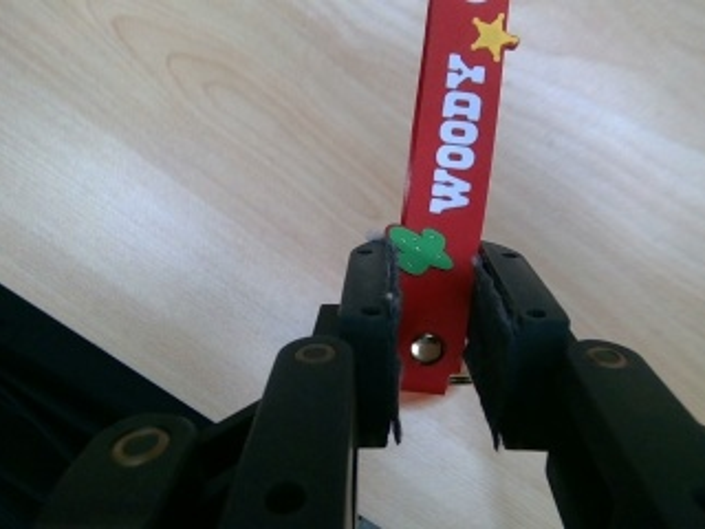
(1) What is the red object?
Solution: It is a strap, like one from a keychain, with the word WOODY on it.
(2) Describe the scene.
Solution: A black two-jawed gripper is around one end of a red strap above a light wood-grain surface. The strap has white WOODY lettering, a yellow star, a green cactus-like shape and a silver rivet. A dark area is visible at the lower left.
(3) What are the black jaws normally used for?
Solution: They are used for gripping and holding objects.
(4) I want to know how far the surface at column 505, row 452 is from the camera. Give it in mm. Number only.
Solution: 248
